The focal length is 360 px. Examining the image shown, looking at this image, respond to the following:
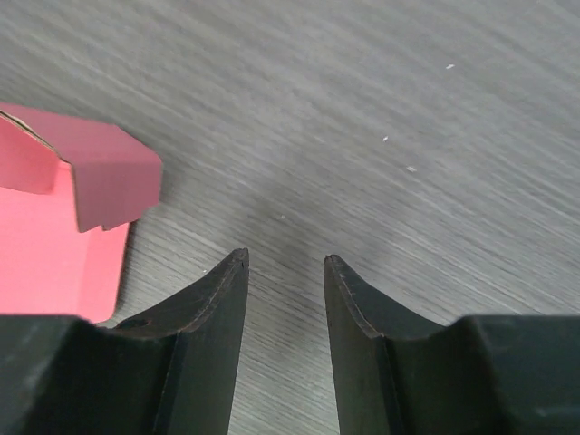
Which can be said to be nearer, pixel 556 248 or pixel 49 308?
pixel 49 308

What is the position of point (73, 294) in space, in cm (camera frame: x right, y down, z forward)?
(-10.9, 3.9, 17.6)

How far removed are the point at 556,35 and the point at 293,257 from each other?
0.658 feet

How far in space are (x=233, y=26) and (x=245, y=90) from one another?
0.119 feet

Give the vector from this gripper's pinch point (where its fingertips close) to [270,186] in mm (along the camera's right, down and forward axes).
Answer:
(-8, -34, 38)

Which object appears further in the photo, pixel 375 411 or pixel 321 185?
pixel 321 185

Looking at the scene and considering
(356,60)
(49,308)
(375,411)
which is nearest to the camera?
(375,411)

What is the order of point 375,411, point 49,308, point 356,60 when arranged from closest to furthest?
point 375,411
point 49,308
point 356,60

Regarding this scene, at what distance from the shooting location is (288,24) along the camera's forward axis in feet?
0.637

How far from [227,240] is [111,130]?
7.5 cm

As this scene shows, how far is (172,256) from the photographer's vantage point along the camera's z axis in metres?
0.181

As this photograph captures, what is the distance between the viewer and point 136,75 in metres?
0.186

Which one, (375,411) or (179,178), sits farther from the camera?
(179,178)

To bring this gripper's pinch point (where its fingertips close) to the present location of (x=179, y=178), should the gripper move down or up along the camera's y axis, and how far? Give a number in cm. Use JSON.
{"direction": "up", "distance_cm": 3.8}

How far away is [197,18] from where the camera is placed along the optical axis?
0.626 ft

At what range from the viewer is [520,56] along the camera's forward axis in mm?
203

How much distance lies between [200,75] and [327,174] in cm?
8.6

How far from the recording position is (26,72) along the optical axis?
0.182 meters

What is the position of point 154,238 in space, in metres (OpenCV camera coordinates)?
(-0.070, 0.011, 0.181)

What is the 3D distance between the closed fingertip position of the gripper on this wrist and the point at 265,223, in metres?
0.040

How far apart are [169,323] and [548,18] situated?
0.259 m

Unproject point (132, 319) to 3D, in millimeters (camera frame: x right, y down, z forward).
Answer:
(-34, 22, 76)

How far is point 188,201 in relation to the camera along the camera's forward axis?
183mm

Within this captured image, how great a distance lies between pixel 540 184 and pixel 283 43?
0.164 metres

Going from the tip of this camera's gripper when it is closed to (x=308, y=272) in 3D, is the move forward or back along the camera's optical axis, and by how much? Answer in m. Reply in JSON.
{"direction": "forward", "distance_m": 0.036}

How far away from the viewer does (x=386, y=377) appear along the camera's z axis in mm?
56

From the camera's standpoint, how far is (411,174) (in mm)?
193
